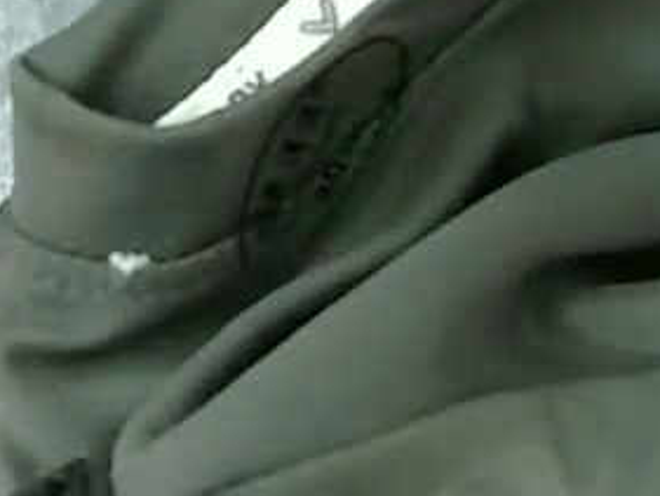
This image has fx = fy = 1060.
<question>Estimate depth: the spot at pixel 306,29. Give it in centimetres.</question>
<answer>I'd estimate 13.9 centimetres.</answer>
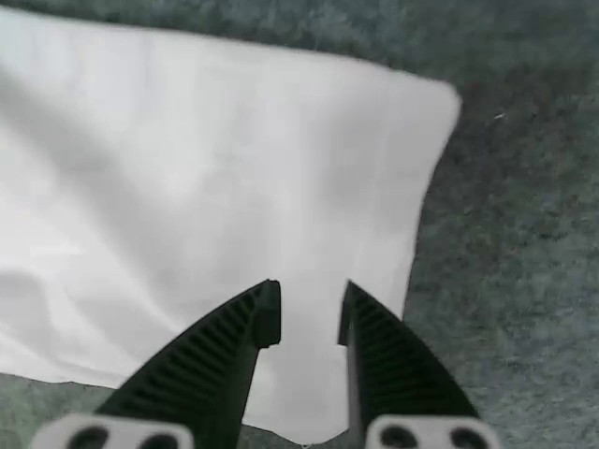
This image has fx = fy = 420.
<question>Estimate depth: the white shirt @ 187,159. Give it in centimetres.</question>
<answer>I'd estimate 15.9 centimetres.</answer>
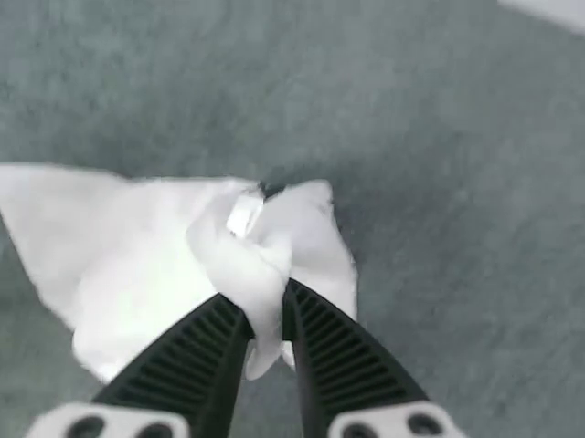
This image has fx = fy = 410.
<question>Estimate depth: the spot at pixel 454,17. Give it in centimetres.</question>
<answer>I'd estimate 37.0 centimetres.</answer>
